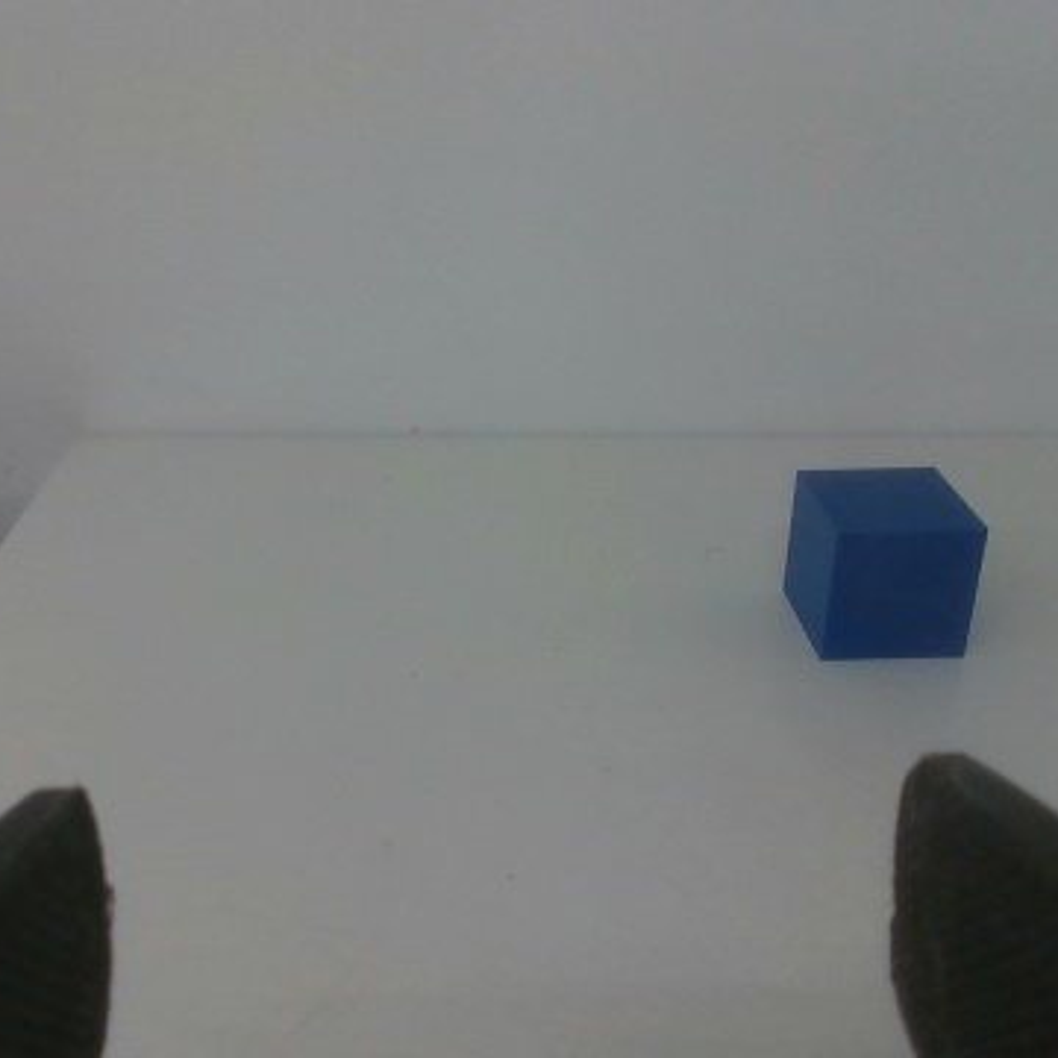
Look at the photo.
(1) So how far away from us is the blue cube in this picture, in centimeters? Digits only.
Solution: 44.4
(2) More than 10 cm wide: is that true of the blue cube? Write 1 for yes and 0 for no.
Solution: 0
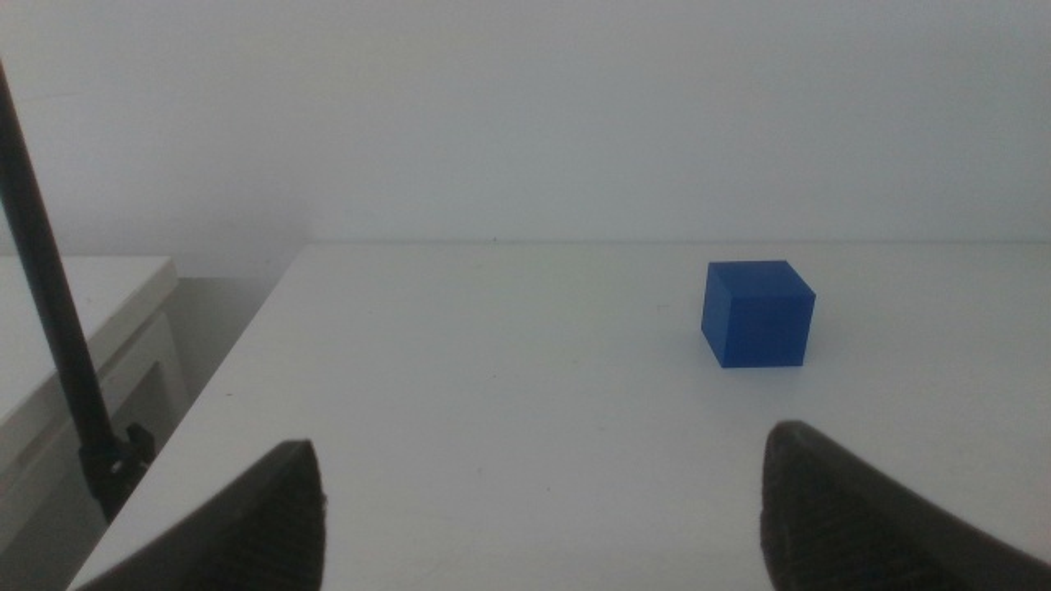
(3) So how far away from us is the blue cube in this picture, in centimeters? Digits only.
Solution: 44.1
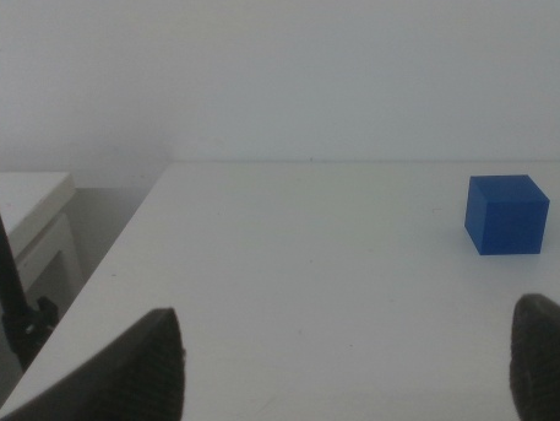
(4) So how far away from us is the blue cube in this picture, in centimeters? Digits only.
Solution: 44.3
